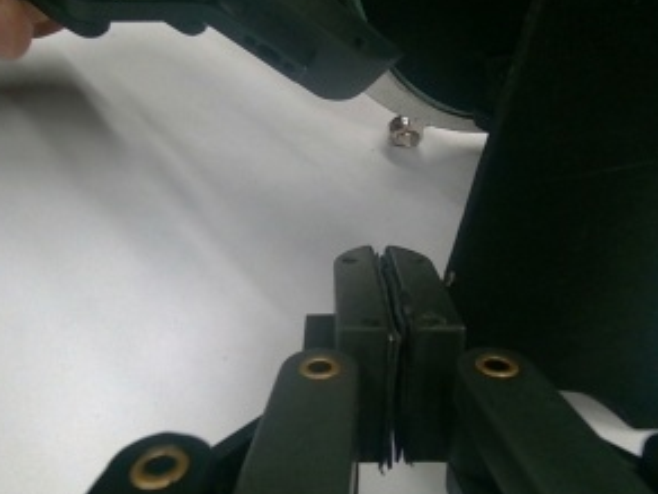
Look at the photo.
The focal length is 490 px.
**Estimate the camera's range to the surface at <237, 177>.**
about 16.6 cm

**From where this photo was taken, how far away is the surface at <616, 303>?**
about 9.5 cm

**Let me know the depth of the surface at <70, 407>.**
about 12.1 cm

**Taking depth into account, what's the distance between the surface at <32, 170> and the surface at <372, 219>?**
about 11.7 cm

